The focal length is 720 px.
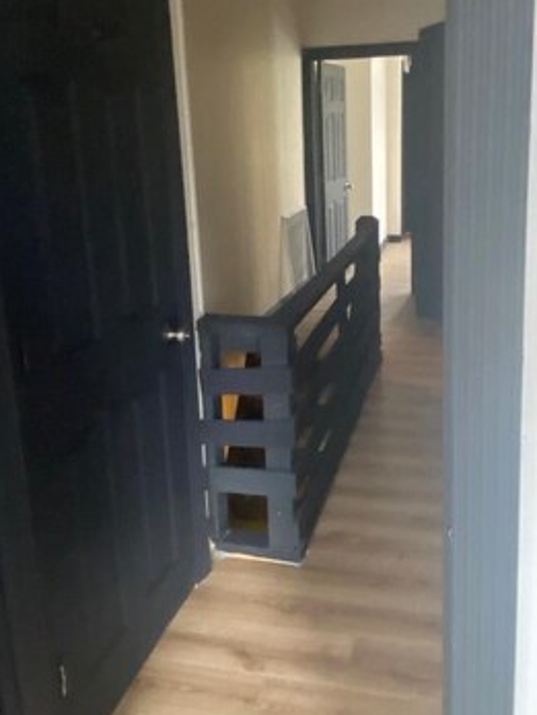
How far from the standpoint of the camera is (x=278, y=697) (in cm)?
208

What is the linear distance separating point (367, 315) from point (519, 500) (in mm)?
3045

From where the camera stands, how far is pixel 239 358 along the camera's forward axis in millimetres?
2608

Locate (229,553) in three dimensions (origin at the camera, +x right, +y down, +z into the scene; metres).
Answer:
(-0.13, 0.69, 2.72)

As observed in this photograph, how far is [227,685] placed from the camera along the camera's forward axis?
7.01 ft

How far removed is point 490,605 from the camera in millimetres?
1051

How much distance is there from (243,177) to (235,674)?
240 cm

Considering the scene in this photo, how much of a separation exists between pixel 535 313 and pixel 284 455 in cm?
164

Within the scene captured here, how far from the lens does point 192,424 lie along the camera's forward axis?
7.81 feet

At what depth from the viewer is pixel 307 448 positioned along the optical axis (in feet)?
9.16

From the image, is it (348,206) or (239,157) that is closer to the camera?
(239,157)

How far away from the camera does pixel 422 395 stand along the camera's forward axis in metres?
4.10

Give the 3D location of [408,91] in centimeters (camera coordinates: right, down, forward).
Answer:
(109, -208, 533)

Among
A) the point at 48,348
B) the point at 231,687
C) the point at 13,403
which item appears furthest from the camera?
the point at 231,687

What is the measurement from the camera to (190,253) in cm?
233

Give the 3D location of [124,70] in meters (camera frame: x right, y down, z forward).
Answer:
(-0.38, -0.77, 1.86)

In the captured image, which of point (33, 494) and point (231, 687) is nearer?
point (33, 494)

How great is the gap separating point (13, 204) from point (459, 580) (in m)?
1.09

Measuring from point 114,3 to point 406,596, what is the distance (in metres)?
2.00

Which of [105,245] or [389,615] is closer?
[105,245]

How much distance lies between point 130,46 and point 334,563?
6.05 ft

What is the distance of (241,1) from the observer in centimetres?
372

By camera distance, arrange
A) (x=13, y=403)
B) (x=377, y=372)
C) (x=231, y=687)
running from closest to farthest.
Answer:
1. (x=13, y=403)
2. (x=231, y=687)
3. (x=377, y=372)
